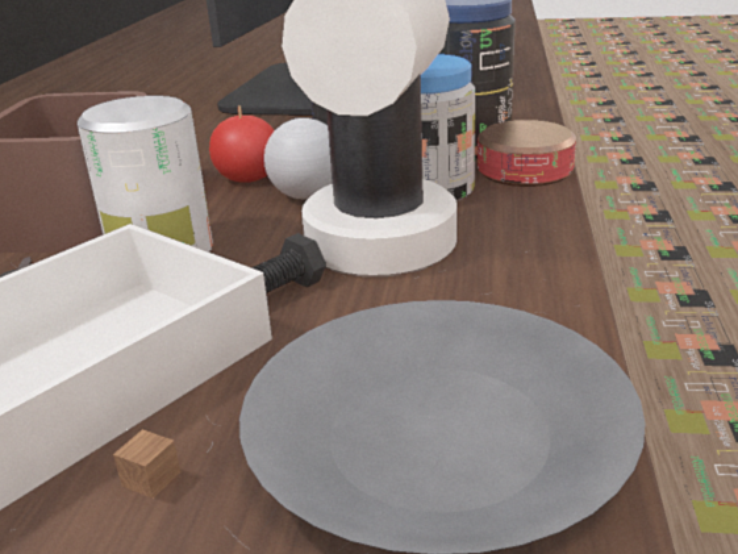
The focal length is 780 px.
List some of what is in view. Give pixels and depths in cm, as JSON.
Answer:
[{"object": "plate", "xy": [442, 427], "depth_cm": 38.0}, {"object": "bolt", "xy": [294, 263], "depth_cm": 50.9}, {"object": "ball", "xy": [299, 158], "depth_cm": 61.7}, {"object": "can", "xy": [526, 153], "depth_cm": 64.2}]

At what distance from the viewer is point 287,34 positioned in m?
0.473

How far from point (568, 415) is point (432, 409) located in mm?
67

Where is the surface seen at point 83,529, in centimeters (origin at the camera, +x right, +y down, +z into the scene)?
(-12.3, 10.9, 34.0)

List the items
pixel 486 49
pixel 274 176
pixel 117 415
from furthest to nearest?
1. pixel 486 49
2. pixel 274 176
3. pixel 117 415

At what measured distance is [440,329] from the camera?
439mm

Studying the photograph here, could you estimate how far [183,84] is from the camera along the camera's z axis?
103.9 cm

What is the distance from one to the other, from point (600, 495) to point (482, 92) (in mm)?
462

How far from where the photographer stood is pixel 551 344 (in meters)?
0.413

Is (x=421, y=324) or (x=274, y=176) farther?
(x=274, y=176)

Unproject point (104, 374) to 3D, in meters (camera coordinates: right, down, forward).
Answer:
(-0.128, 0.047, 0.379)

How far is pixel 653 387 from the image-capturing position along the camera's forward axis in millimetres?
1444

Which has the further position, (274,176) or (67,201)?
(274,176)

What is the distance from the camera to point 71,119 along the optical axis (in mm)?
674

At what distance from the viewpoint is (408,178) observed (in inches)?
20.67

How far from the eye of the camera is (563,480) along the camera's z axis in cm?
33.4

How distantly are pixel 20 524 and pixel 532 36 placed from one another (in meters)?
1.072
